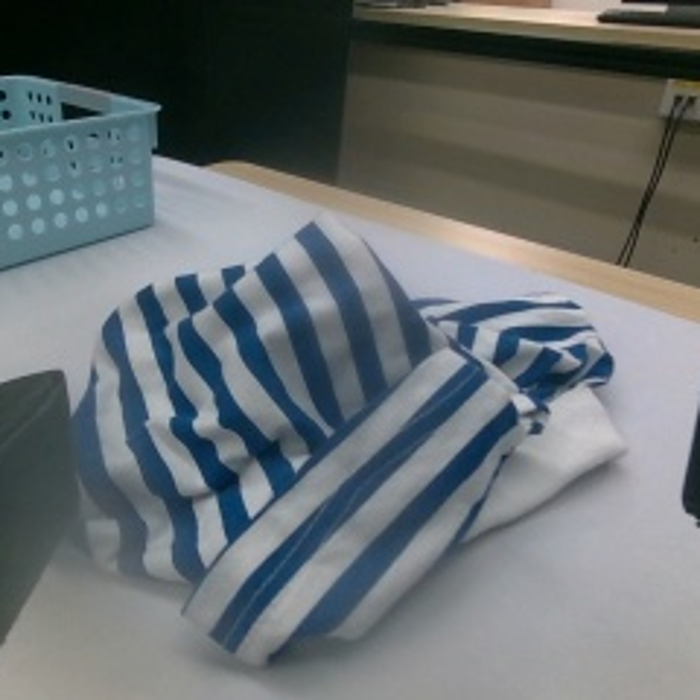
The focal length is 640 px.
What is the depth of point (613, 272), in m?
0.463
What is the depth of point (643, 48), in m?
1.058
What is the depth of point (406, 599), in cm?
19.4
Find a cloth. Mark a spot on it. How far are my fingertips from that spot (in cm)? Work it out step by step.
Where the fingertips would meet: pixel (373, 385), depth ≈ 11.2 cm
Cloth: pixel (319, 438), depth ≈ 20.9 cm
Ahead = object depth − fingertip depth = 20.9 − 11.2 = 9.7 cm
Right of the fingertips ≈ -1.0 cm
Down from the fingertips ≈ 2.3 cm
Distance = √(ahead² + right² + down²) = √(9.7² + (-1.0)² + 2.3²) = 10.0 cm
